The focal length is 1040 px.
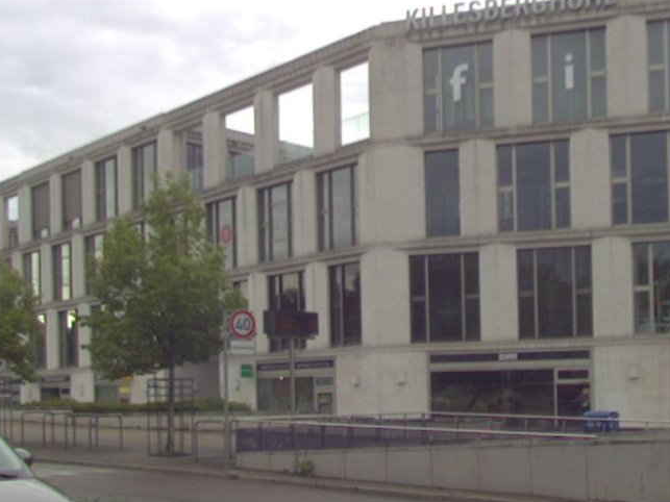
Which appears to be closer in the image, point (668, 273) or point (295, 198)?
point (668, 273)

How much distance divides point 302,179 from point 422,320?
28.1 ft

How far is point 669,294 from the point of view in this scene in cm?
4335

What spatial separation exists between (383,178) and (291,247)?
672 centimetres

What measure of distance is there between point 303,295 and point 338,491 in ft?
88.9

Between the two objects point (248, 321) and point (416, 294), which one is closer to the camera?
point (248, 321)

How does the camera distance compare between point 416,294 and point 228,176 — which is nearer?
point 416,294

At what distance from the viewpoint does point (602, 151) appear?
38.8 metres

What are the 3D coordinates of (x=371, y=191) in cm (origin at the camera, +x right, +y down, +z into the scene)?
(144, -224, 4136)

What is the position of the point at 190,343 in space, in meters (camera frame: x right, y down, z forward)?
(-3.52, 2.19, 25.32)

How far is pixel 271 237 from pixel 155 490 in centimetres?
2921

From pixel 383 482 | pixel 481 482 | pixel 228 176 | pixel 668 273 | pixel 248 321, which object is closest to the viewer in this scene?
pixel 481 482

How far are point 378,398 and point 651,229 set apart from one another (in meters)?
11.8

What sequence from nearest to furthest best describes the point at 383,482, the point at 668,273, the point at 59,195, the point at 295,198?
1. the point at 383,482
2. the point at 668,273
3. the point at 295,198
4. the point at 59,195

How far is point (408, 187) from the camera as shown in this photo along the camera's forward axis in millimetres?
40890

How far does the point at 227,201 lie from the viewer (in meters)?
49.5

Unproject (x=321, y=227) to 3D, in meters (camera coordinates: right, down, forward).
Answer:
(-0.55, -0.92, 44.37)

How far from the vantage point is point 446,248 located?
40.1 meters

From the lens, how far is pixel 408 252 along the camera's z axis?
40.6 metres

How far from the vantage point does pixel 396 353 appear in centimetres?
4014

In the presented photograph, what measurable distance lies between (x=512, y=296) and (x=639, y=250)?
5.04 m

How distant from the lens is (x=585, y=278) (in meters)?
38.8

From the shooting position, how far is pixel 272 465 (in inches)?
793
